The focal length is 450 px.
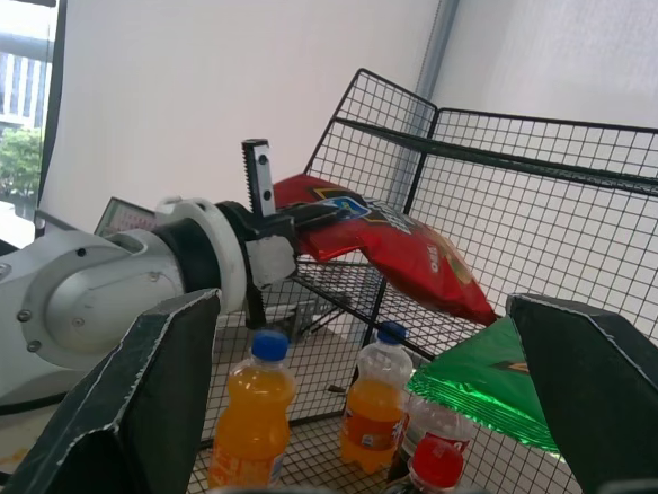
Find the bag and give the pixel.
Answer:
(393, 244)

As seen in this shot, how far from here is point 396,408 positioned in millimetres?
415

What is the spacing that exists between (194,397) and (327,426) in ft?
1.421

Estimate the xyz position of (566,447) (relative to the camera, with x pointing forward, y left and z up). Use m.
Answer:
(0.080, -0.044, -0.037)

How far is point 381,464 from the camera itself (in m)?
0.422

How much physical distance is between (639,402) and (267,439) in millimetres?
310

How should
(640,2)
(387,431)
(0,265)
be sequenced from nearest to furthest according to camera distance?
(0,265), (387,431), (640,2)

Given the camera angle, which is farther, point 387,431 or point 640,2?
point 640,2

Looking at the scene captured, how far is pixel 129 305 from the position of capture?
0.656 ft

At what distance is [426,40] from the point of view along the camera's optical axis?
84.8cm

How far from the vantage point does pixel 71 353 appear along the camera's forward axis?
0.191 meters

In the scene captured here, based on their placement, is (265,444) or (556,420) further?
(265,444)

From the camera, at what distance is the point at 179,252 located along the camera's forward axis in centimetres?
22.4

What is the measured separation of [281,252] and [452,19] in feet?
2.678

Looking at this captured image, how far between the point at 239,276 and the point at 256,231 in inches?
1.08

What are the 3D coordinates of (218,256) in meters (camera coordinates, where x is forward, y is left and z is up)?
(0.229, 0.057, -0.005)

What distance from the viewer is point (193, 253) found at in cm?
22.6

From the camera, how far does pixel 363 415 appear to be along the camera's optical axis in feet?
1.354
